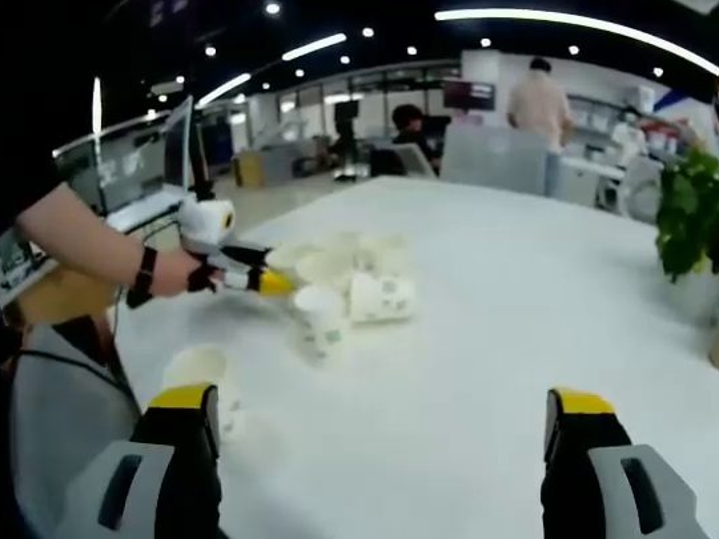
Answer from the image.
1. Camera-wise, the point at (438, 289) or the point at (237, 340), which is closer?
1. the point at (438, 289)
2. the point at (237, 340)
2
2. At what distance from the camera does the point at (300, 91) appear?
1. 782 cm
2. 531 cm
2
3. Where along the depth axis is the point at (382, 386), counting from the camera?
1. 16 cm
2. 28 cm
2
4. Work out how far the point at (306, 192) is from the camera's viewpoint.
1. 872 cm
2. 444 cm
2
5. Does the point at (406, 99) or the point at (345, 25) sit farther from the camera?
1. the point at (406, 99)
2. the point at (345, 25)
1
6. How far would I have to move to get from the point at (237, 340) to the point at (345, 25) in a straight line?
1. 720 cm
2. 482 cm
2
